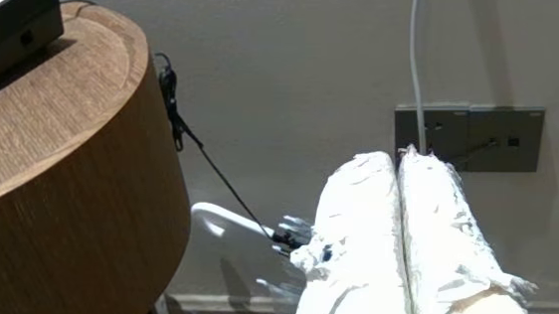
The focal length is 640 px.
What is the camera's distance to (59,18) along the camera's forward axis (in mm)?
556

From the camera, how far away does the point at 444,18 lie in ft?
2.257

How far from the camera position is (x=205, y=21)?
737 millimetres

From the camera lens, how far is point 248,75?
0.769m

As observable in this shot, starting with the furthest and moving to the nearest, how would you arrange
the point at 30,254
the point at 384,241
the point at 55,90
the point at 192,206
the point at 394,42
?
1. the point at 192,206
2. the point at 394,42
3. the point at 55,90
4. the point at 30,254
5. the point at 384,241

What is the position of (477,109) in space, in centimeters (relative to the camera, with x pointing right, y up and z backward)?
(23.4, 5.5, -74.1)

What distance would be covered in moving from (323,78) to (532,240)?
369 mm

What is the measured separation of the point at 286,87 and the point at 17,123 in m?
0.374

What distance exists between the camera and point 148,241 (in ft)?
1.576

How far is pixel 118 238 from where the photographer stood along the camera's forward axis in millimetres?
449

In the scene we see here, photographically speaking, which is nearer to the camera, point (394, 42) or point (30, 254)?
point (30, 254)

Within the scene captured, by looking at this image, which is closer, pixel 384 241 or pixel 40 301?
pixel 384 241

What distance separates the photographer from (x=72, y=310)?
0.430 m

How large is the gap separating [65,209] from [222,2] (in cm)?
38.1

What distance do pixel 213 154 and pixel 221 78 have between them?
113 millimetres

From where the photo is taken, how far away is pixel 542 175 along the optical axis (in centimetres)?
78.0

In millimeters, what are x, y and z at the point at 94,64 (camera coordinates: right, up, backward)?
(-140, 70, -518)

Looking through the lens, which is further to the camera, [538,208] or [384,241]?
[538,208]

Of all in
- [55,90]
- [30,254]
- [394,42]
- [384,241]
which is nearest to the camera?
[384,241]

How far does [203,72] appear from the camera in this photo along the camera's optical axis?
30.60 inches

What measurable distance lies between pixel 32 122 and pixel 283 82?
0.364 meters

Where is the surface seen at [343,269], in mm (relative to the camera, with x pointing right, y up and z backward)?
(9, -16, -89)

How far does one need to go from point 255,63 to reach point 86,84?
0.974 ft
